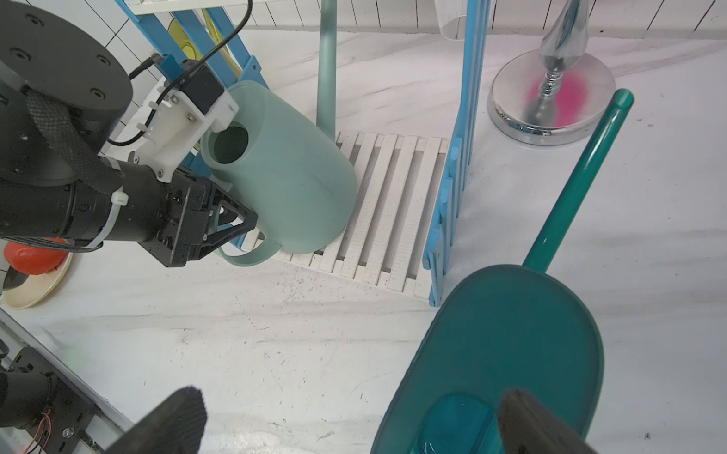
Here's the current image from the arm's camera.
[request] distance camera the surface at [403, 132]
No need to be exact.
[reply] 49 cm
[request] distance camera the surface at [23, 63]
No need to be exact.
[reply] 14 cm
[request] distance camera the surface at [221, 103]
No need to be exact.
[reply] 25 cm
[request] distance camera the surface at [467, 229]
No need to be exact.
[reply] 40 cm
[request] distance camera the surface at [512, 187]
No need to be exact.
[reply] 41 cm
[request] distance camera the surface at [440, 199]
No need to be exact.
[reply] 24 cm
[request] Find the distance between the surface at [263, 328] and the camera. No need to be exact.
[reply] 41 cm
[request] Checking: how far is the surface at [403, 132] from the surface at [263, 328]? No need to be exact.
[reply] 34 cm
